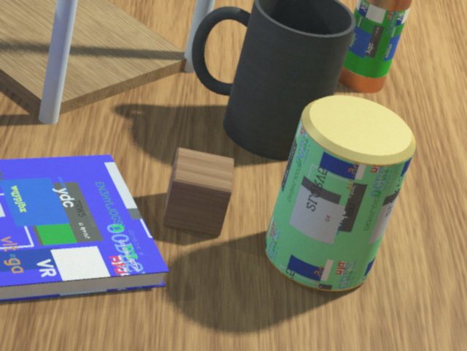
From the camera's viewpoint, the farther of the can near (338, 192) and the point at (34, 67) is the point at (34, 67).
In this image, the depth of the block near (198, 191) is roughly eight hundred seven millimetres.
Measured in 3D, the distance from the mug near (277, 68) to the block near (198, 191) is one hundred twenty-five millimetres.
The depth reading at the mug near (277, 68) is eight hundred seventy-eight millimetres.
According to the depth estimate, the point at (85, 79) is nine hundred thirty-two millimetres from the camera.
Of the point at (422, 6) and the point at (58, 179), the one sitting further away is the point at (422, 6).
